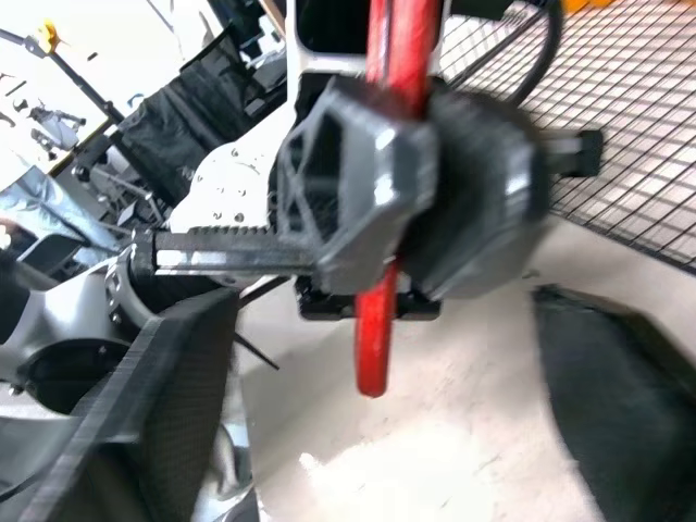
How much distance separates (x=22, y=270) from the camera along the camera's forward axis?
26.4cm

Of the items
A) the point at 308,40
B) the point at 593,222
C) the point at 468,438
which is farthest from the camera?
the point at 593,222

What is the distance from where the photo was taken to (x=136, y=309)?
9.00 inches

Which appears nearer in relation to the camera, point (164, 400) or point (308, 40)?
point (164, 400)

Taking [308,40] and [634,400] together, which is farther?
[308,40]

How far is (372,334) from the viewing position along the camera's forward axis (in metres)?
0.086

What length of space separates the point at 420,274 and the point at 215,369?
0.143ft

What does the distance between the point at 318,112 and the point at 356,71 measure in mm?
72

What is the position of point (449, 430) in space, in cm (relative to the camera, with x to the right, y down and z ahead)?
(4.6, 7.5, 18.3)

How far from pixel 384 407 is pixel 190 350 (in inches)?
6.17

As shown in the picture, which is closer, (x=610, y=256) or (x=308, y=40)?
(x=308, y=40)

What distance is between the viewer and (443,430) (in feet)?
0.607

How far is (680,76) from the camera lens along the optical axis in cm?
24.0

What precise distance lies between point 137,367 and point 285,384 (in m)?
0.203

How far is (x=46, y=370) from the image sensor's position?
0.235 metres

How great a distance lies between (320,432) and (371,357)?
15.1 cm

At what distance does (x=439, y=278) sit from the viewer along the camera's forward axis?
61 millimetres

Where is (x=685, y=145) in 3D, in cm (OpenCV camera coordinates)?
(17.2, -5.6, 21.0)

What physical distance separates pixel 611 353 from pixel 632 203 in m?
0.171

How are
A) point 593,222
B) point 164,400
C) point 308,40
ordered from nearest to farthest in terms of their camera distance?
point 164,400, point 308,40, point 593,222

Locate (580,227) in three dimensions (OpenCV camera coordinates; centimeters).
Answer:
(12.1, -1.5, 21.4)

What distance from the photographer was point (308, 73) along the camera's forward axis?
124mm

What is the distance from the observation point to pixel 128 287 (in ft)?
0.751
